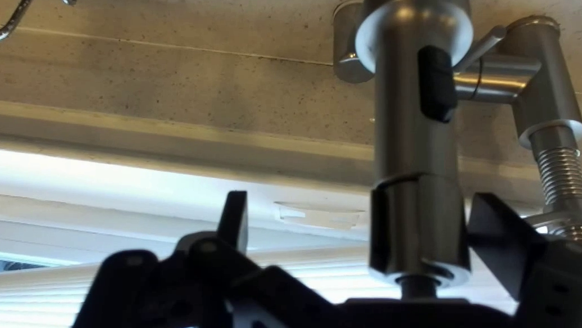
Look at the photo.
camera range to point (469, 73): 365 mm.
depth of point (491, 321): 90 mm.
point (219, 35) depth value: 445 mm.
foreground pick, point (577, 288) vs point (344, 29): Point (577, 288).
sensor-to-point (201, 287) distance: 113 mm.
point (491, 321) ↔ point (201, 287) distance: 71 mm.
